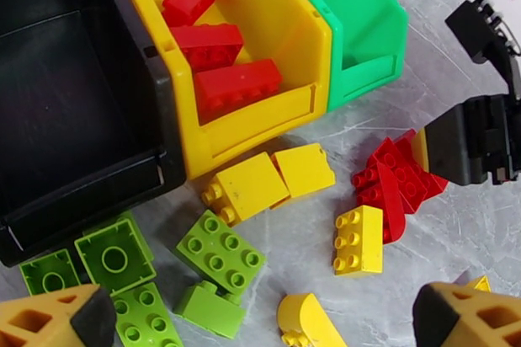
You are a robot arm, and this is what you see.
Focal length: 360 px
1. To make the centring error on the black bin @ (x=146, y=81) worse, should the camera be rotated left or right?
right
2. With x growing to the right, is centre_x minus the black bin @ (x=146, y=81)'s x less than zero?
no
